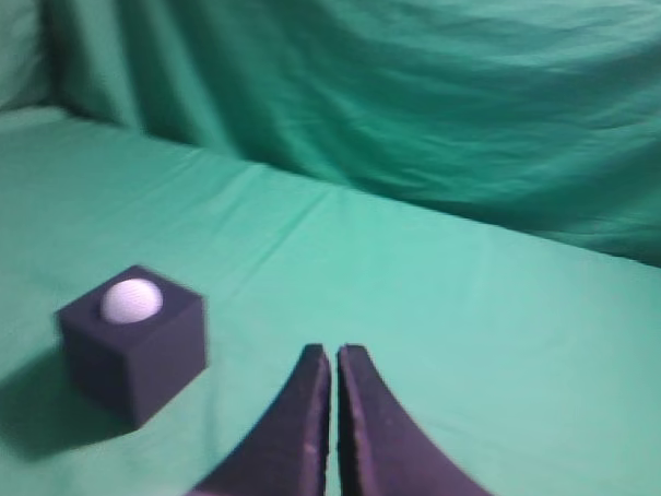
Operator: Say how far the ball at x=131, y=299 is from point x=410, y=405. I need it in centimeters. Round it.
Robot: I'd say 25 centimeters.
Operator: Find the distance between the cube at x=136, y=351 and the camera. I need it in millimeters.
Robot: It's about 393 millimeters away.
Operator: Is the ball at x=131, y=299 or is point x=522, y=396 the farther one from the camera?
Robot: Point x=522, y=396, it's more distant.
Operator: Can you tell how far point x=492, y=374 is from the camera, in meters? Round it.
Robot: Around 0.50 meters.
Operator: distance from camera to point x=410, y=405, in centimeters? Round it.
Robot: That's 47 centimeters.
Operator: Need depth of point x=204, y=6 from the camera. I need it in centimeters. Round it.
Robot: Maybe 79 centimeters.
